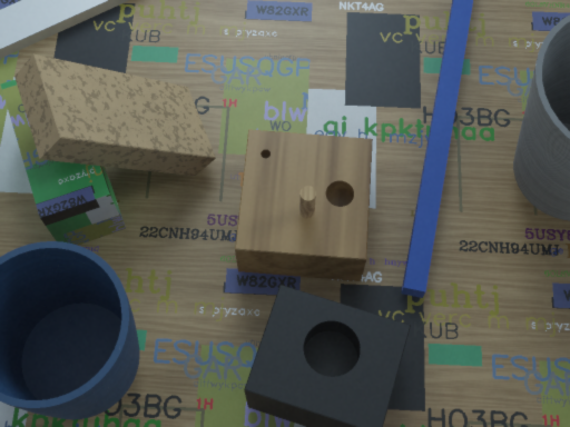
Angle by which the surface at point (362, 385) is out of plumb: 90°
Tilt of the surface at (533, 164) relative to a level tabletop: 82°
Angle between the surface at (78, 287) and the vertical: 6°
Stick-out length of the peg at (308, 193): 0.023 metres
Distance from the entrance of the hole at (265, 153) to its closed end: 0.005 metres
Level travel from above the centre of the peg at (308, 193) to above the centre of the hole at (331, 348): 0.076 metres
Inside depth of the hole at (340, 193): 0.012 metres
